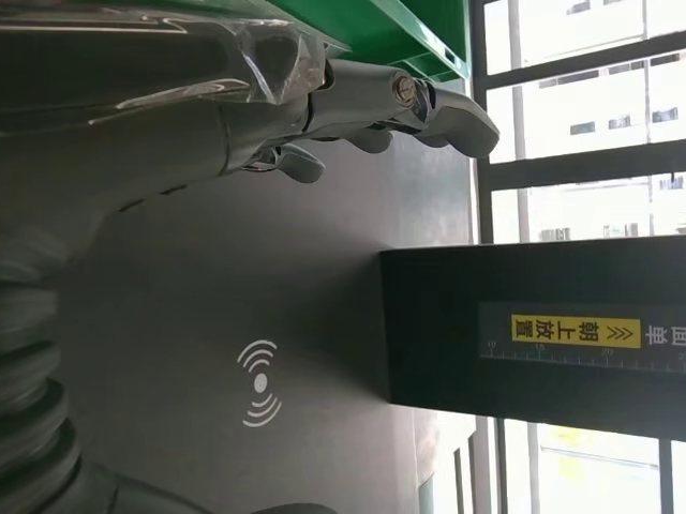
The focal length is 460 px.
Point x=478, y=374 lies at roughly 35.5cm from the camera.
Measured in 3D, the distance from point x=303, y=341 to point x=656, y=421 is 23.6cm.
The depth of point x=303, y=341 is 31.7cm.
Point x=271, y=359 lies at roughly 28.6cm from the camera.
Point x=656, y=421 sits 28.2cm from the camera.
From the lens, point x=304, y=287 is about 31.9cm away.
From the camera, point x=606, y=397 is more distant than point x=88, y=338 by 11.6cm.
